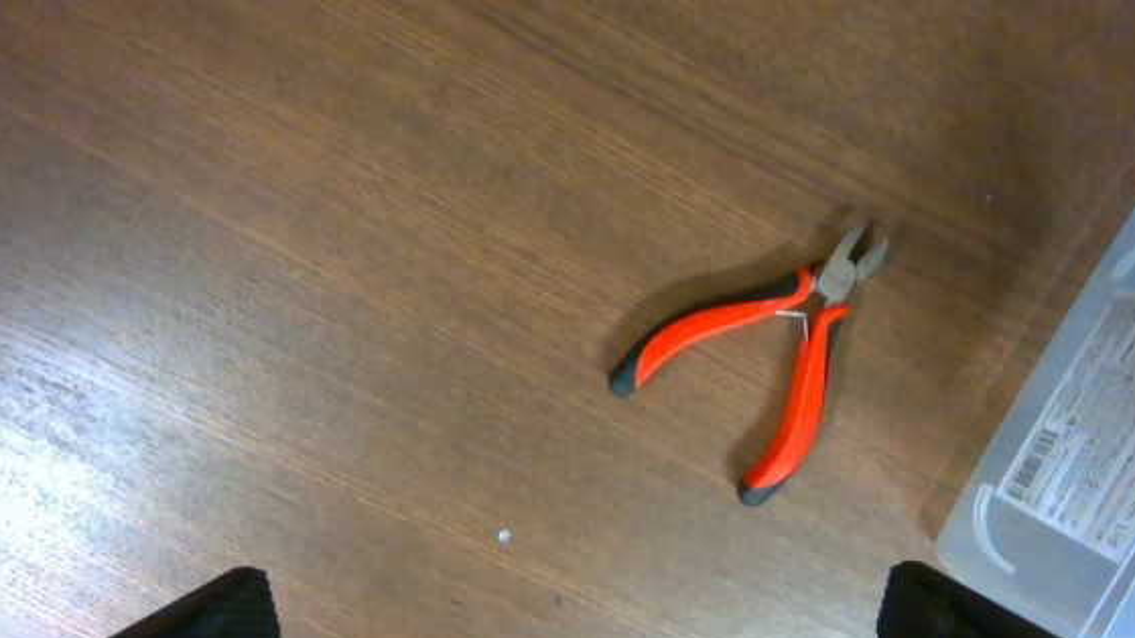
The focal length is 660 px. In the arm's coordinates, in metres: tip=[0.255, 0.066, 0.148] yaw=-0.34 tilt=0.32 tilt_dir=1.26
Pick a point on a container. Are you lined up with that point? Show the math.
Container: at (1083, 529)
Spot straight below the gripper: (584, 400)
Error right in the picture ≈ 0.146 m
Error up in the picture ≈ -0.024 m
Picture right, in the arm's axes = (cos(yaw), sin(yaw)) = (cos(-0.34), sin(-0.34)) = (0.943, -0.333)
Picture up, in the arm's axes = (-sin(yaw), cos(yaw)) = (0.333, 0.943)
Move = error right × picture right + error up × picture up = 0.146 × (0.943, -0.333) + (-0.024) × (0.333, 0.943) = (0.130, -0.071) m
New position = tip + move = (0.255, 0.066) + (0.130, -0.071) = (0.385, -0.005) m
Distance to move = √(0.130² + (-0.071)²) = 0.148 m
Lined up (within 0.02 m)? 0.148 ≥ 0.02, so no
